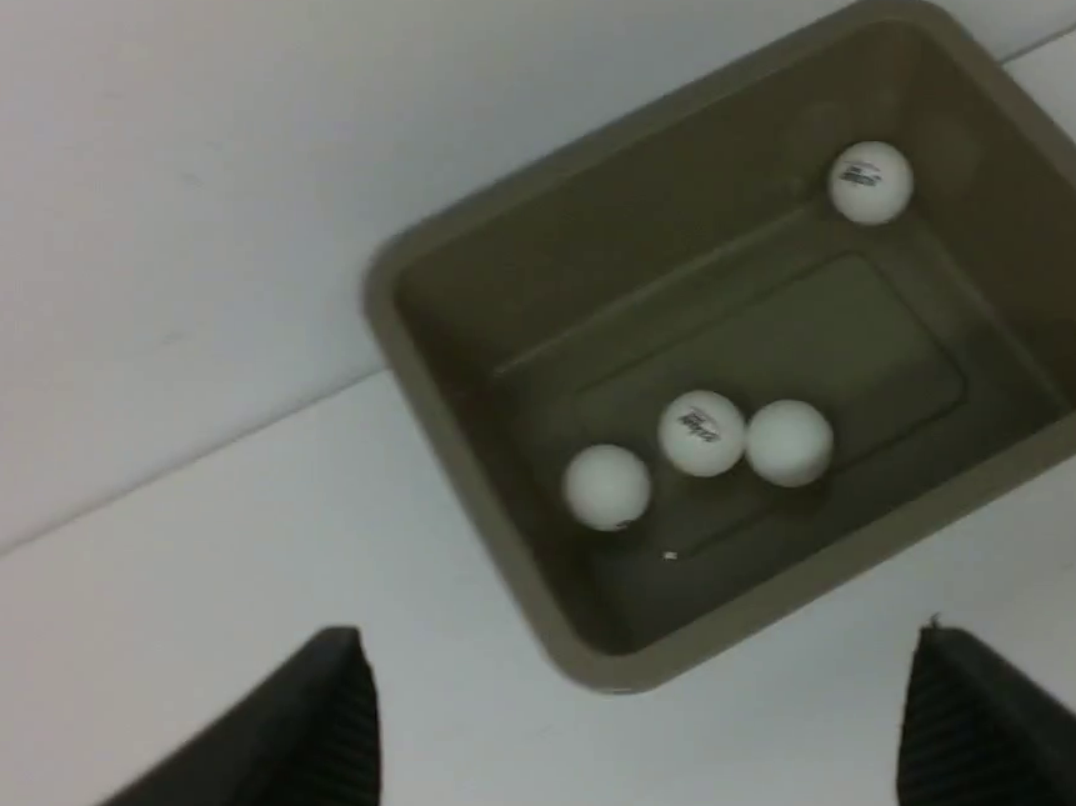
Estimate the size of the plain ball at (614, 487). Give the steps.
Physical size ~ 4.1 cm
Edge pixels: (562, 487), (650, 487)
Size in the image = 650 - 562 = 88 px
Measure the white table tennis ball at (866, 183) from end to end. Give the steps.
Physical size ~ 4.2 cm
Edge pixels: (827, 183), (912, 183)
Size in the image = 912 - 827 = 85 px
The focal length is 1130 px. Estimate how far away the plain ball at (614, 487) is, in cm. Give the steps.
Depth = focal length * physical size / size in the image = 1130 * 4.1 / 88 = 52.6 cm
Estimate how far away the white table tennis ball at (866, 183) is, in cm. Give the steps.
Depth = focal length * physical size / size in the image = 1130 * 4.2 / 85 = 55.8 cm
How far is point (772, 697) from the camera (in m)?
0.508
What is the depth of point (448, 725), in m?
0.522
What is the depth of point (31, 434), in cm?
51.3
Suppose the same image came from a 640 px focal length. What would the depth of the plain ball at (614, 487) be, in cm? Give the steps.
Depth = focal length * physical size / size in the image = 640 * 4.1 / 88 = 29.8 cm
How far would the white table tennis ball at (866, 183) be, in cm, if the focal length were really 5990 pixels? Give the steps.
Depth = focal length * physical size / size in the image = 5990 * 4.2 / 85 = 296.0 cm
